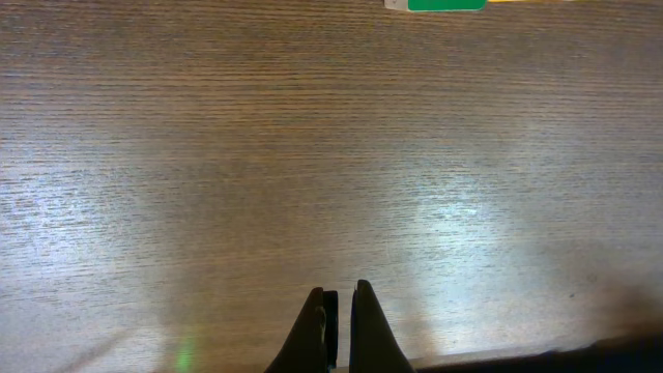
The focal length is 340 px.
Give me the range from the camera to point (388, 331). Give it in millimetres. No need to be exact. Just the number.
=> 72
Depth reading at point (438, 161) in millimetres? No need to be exact. Just the number.
=> 192
Which one is deeper in the image, point (477, 340) or point (149, 127)?
=> point (477, 340)
